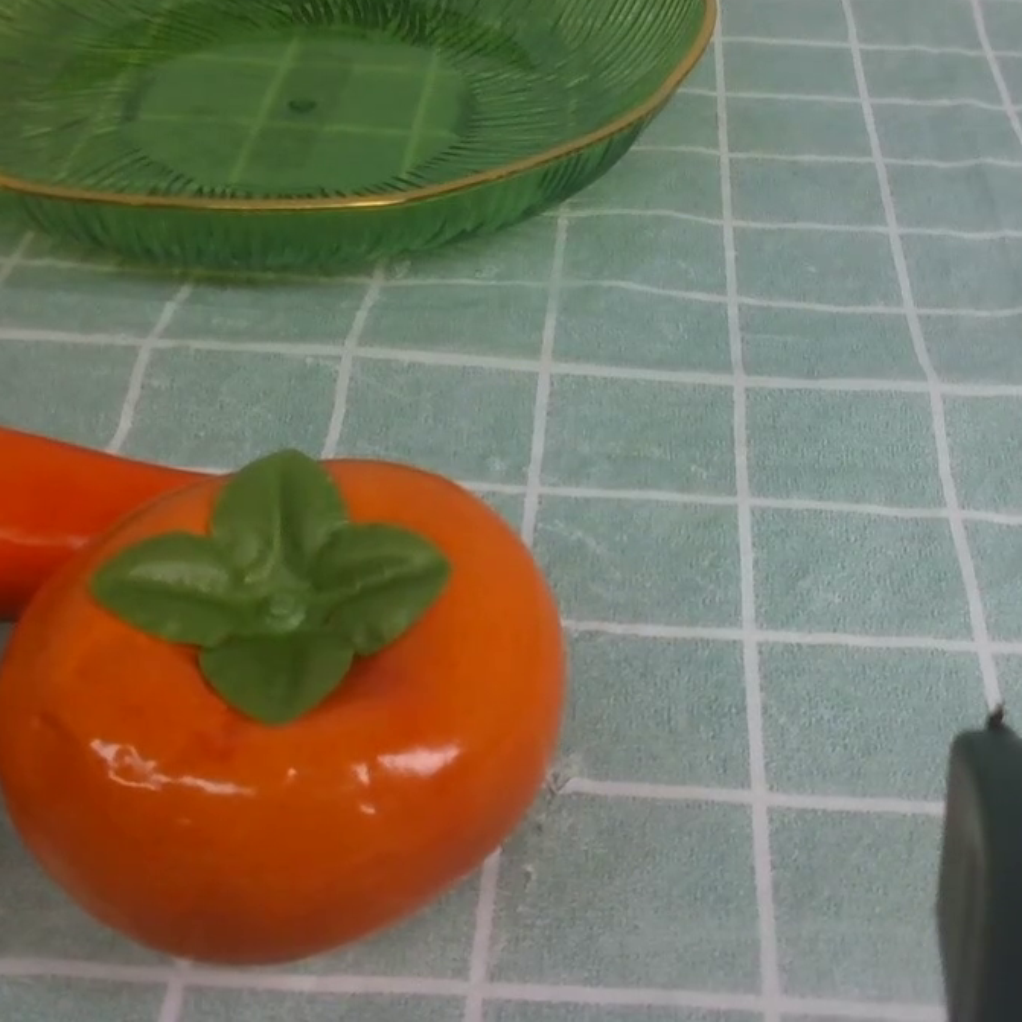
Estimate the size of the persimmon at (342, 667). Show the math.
Physical size ~ 8.8 cm
Endpoints: (42, 867), (524, 546)
Size in the image = sqrt((524 - 42)**2 + (867 - 546)**2) = 579 px
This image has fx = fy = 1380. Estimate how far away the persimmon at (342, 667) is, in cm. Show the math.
Distance from the camera = focal length * physical size / size in the image = 1380 * 8.8 / 579 = 21.0 cm
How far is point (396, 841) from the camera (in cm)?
19.8
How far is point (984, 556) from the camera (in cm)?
30.5
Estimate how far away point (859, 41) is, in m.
0.49
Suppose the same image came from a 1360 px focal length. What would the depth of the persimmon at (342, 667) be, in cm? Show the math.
Distance from the camera = focal length * physical size / size in the image = 1360 * 8.8 / 579 = 20.7 cm
